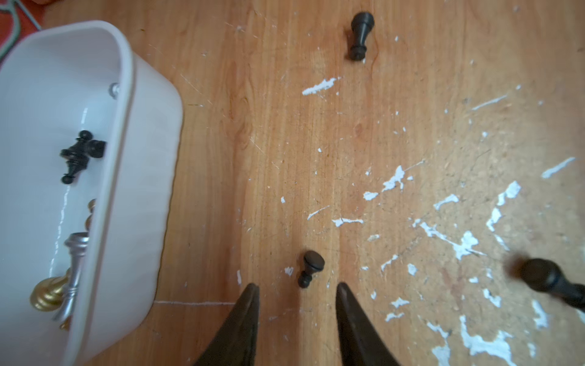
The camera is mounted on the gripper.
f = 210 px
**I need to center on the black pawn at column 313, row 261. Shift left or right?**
right

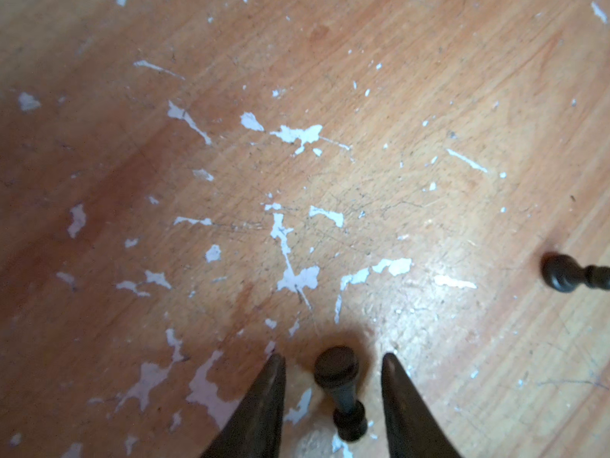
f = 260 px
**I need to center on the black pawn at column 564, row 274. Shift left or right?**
right

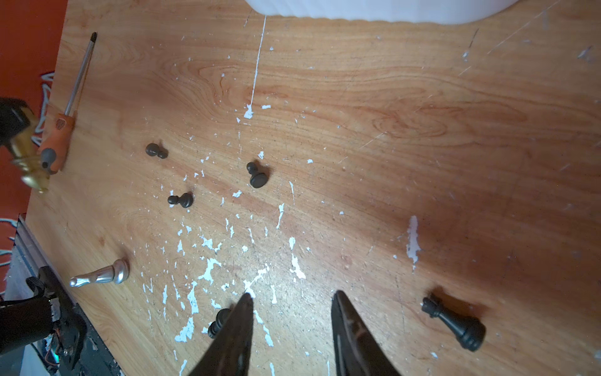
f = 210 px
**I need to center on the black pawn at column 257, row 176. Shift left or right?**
left

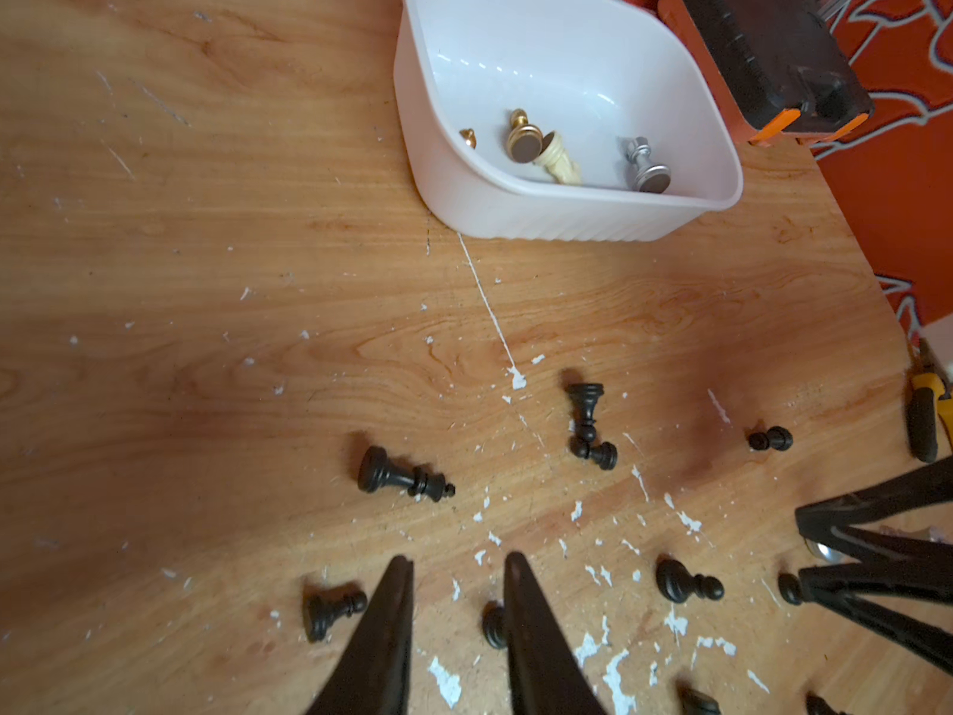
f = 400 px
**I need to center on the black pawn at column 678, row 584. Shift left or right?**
right

